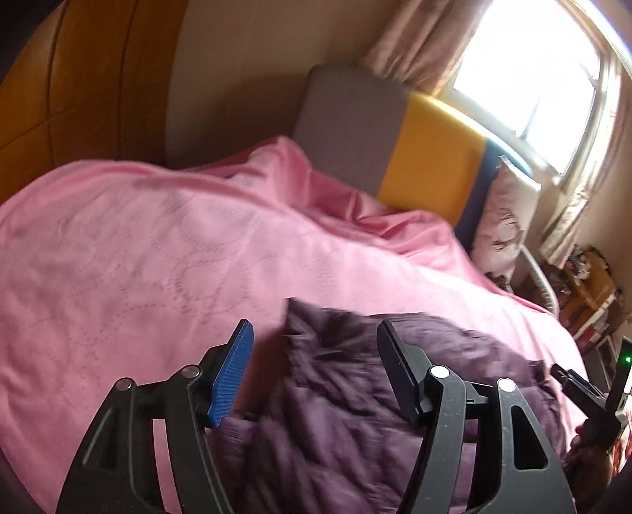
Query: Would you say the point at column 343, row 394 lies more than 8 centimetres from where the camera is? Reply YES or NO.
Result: YES
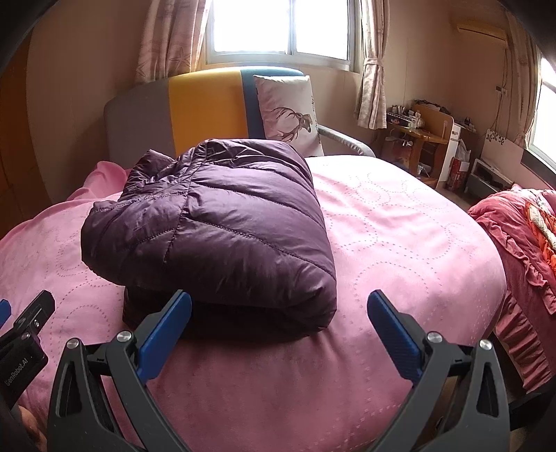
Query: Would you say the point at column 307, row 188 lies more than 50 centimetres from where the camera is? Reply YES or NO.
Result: NO
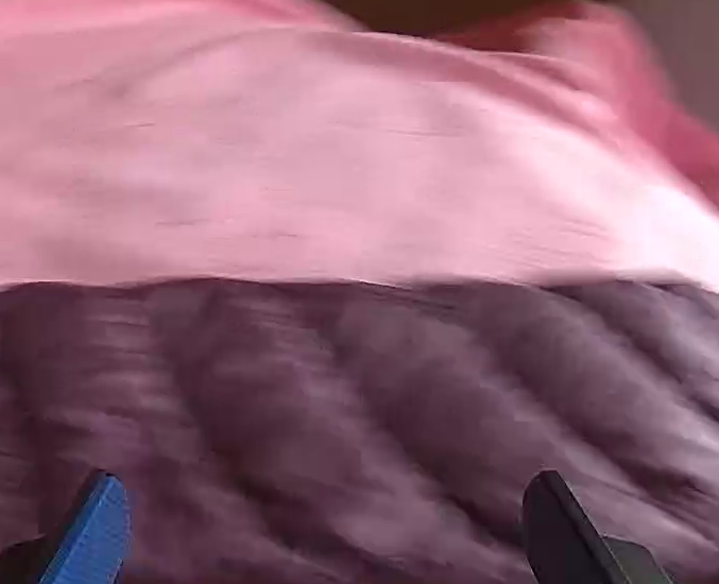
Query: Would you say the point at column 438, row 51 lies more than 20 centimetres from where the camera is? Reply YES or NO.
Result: YES
